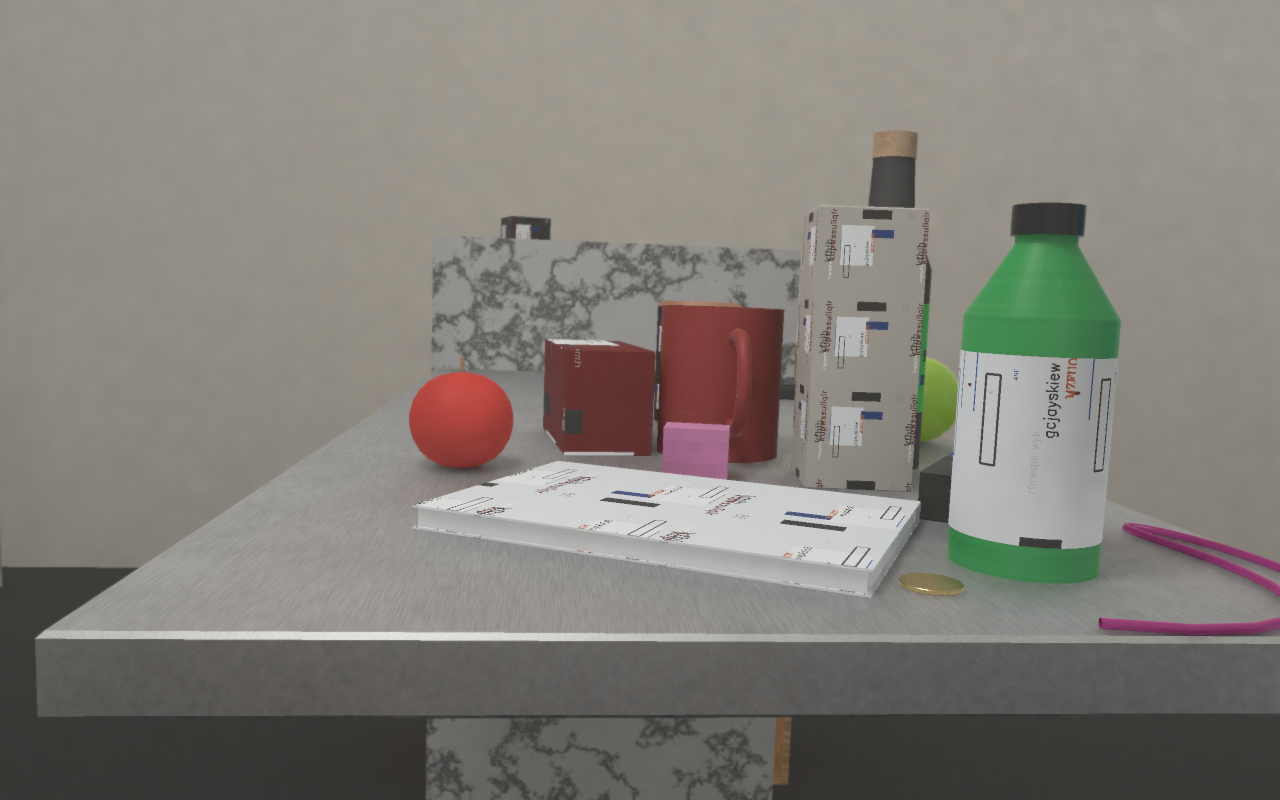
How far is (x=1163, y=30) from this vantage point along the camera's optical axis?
10.738 ft

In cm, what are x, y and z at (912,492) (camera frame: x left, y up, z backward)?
(-16.7, -5.7, -59.6)

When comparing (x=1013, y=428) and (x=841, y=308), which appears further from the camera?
(x=841, y=308)

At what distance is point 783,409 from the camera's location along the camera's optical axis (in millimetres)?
1021

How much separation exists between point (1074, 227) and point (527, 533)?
0.890 feet

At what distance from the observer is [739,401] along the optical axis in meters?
0.639

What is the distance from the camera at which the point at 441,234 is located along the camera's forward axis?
10.184ft

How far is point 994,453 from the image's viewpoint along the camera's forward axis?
0.413 meters

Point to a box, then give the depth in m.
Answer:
(599, 397), 0.683 m

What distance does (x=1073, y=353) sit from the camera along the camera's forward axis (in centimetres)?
39.8

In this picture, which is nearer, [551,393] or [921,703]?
[921,703]

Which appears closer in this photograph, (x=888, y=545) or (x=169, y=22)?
(x=888, y=545)

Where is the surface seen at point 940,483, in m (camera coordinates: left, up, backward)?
(-0.159, -0.044, -0.515)

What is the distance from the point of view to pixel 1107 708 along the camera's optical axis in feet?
1.137

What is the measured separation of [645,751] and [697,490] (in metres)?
1.063

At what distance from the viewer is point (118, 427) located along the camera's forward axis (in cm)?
306.8

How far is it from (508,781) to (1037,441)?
124.2cm

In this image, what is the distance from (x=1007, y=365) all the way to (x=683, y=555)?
0.517 feet
